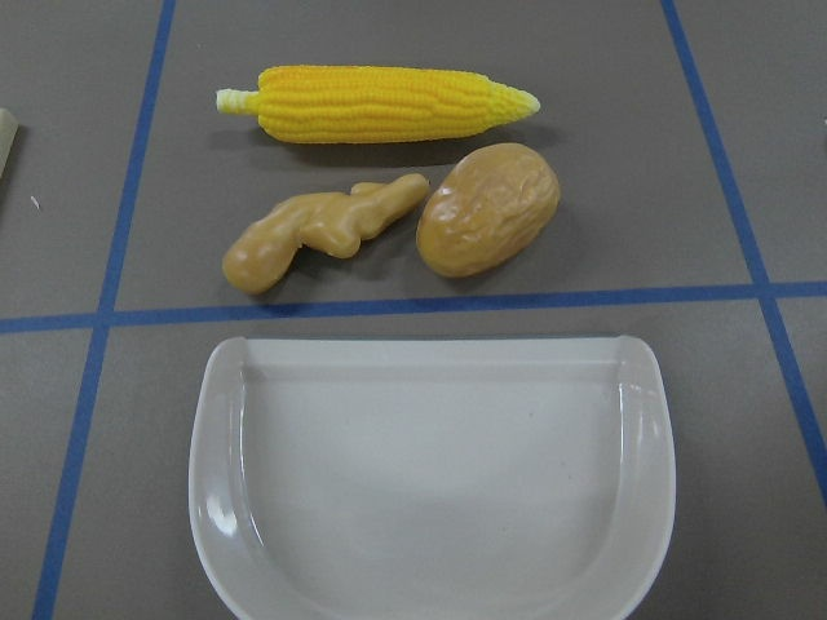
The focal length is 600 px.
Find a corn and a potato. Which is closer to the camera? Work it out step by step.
Corn: at (317, 103), depth: about 37.8 cm
Potato: at (498, 199), depth: about 32.7 cm
Compare the depths: 32.7 < 37.8
Answer: potato
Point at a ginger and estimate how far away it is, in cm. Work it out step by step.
Pixel: (331, 222)
Edge pixels: (222, 266), (428, 185)
Span in pixels = sqrt((428 - 222)^2 + (266 - 185)^2) = 221 px
Physical span: about 13.2 cm
Distance = focal length * physical span / span in pixels = 600 * 13.2 / 221 = 35.8 cm
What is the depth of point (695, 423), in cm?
32.5
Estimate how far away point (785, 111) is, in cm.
41.5
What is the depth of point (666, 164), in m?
0.399
